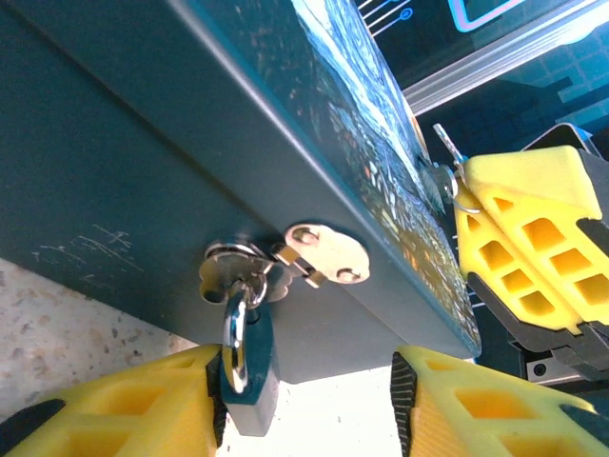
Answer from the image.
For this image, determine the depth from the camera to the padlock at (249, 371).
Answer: Approx. 78 mm
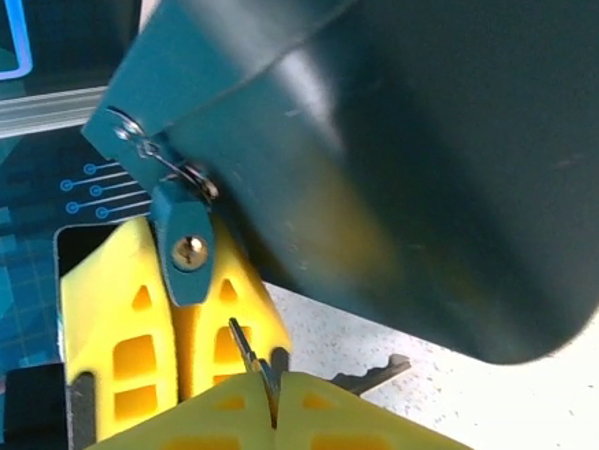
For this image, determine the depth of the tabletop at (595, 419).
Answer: Approx. 205 mm
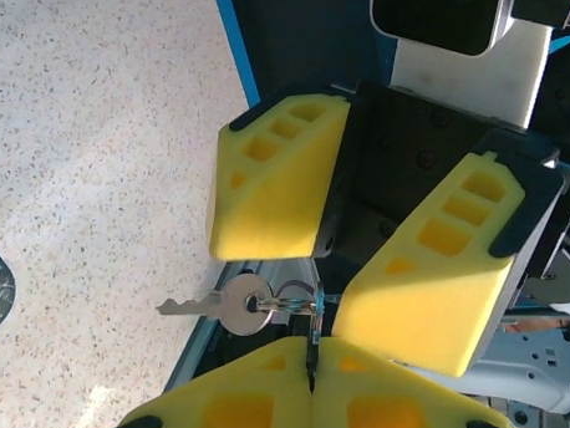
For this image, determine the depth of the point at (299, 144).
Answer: Approx. 137 mm
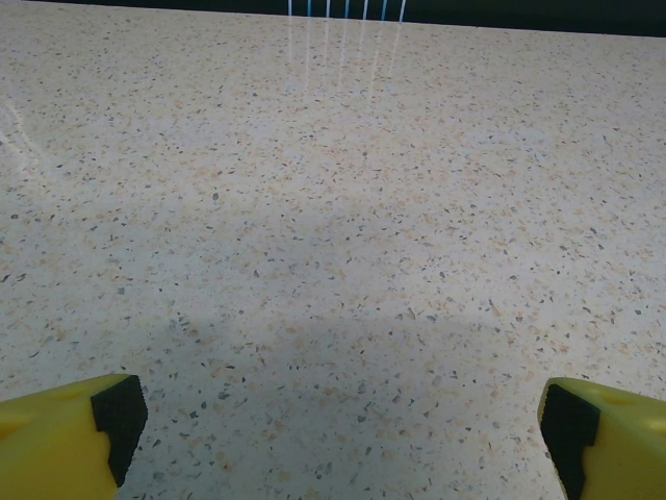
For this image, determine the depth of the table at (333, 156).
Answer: Approx. 250 mm
